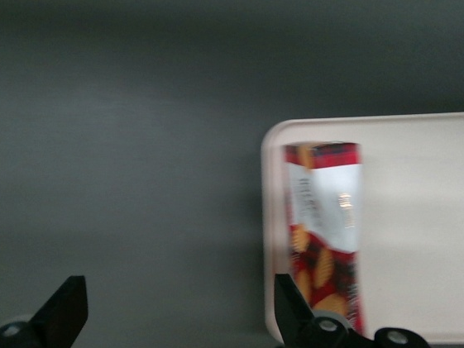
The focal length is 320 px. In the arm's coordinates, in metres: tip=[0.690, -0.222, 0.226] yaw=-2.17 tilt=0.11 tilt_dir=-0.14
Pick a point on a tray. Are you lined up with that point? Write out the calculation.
Tray: at (411, 251)
Spot straight below the gripper: (200, 207)
Error right in the picture ≈ 0.248 m
Error up in the picture ≈ -0.055 m
Picture right, in the arm's axes = (cos(yaw), sin(yaw)) = (cos(-2.17), sin(-2.17)) = (-0.564, -0.826)
Picture up, in the arm's axes = (-sin(yaw), cos(yaw)) = (0.826, -0.564)
Move = error right × picture right + error up × picture up = 0.248 × (-0.564, -0.826) + (-0.055) × (0.826, -0.564) = (-0.185, -0.174) m
Goal = tip + move = (0.690, -0.222) + (-0.185, -0.174) = (0.505, -0.396) m
Length of the move = √((-0.185)² + (-0.174)²) = 0.254 m
Lined up (within 0.02 m)? 0.254 ≥ 0.02, so no
